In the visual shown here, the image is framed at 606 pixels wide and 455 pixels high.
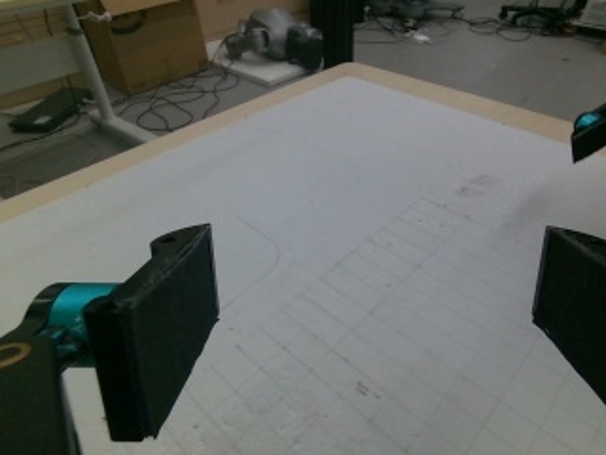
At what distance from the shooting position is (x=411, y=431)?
0.722 ft

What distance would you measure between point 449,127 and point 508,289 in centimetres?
25.4

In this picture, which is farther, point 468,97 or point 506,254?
point 468,97

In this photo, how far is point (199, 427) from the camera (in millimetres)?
232

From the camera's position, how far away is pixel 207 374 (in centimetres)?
25.7

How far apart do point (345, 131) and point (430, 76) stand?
2.06m

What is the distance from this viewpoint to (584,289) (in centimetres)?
7.8

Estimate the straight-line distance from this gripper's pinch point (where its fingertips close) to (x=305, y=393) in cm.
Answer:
15.9

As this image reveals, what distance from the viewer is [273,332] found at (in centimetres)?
27.6

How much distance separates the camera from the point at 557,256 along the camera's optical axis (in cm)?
8.8

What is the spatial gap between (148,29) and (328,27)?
1228 mm

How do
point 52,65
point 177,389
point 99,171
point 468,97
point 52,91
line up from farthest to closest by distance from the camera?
point 52,91 > point 52,65 > point 468,97 > point 99,171 > point 177,389

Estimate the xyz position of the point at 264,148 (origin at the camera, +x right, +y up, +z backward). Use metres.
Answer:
(-0.042, 0.088, -0.467)

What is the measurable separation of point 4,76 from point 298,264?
1762mm

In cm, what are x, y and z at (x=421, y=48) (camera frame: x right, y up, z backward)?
(78.8, 118.7, -266.3)

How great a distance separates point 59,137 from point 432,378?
209.3cm

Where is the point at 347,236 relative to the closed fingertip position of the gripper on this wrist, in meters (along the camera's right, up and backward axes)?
(0.019, 0.000, -0.233)

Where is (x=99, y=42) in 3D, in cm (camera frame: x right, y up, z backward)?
(-101.6, 92.7, -213.7)

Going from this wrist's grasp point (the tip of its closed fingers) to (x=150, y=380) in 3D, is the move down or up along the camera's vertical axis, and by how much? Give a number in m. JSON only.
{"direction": "down", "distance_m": 0.018}

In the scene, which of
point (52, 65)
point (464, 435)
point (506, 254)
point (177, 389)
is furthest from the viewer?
point (52, 65)

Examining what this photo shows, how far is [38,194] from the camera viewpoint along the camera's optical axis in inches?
17.45

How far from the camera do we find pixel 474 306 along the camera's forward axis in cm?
28.1

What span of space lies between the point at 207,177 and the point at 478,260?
27.2 cm

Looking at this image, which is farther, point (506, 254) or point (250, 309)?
point (506, 254)

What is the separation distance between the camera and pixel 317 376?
25.0cm

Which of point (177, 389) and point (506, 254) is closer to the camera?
point (177, 389)

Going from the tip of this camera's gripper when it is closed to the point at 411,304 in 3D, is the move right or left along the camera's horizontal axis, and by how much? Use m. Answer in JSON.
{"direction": "right", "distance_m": 0.059}
